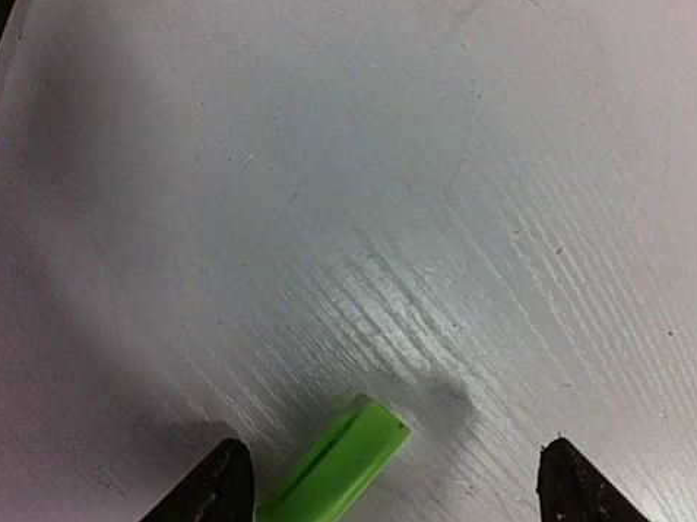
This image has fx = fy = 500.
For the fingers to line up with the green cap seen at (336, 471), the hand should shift 0.5 in left.
